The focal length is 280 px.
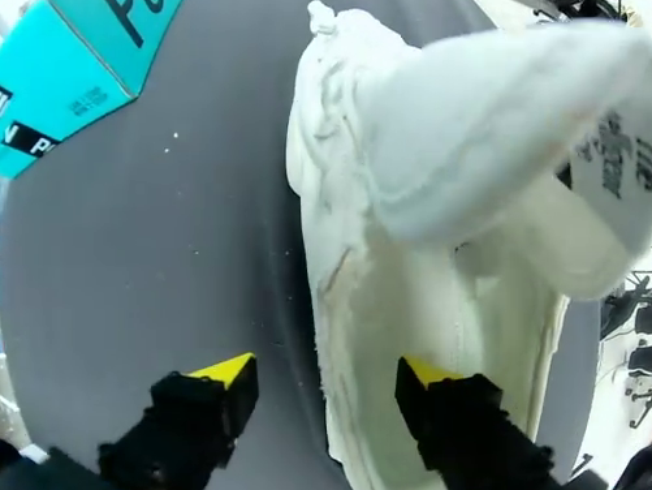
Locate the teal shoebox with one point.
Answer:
(70, 46)

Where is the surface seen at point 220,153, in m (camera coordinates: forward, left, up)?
(0.173, 0.073, 0.064)

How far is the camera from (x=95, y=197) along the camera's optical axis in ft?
0.557

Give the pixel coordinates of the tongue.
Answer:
(540, 124)

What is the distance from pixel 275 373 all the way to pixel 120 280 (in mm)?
131

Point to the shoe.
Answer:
[423, 292]

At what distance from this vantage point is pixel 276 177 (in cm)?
17.0

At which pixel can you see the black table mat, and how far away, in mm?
[162,214], 166 mm

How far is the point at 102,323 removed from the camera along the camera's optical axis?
153 millimetres

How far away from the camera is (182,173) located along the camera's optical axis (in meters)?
0.171

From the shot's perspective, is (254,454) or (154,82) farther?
(154,82)

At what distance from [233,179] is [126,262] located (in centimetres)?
10.0

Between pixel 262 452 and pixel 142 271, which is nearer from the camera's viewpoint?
pixel 262 452

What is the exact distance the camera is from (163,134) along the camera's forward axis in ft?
0.582

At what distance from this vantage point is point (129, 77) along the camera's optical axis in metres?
0.164

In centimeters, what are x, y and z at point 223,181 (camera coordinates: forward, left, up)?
(17.0, 6.8, 4.2)

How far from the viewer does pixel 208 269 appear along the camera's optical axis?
160 mm

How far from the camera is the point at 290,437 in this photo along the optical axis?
0.142 meters

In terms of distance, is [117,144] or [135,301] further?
[117,144]

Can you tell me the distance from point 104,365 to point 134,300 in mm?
68

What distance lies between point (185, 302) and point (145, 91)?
0.202m
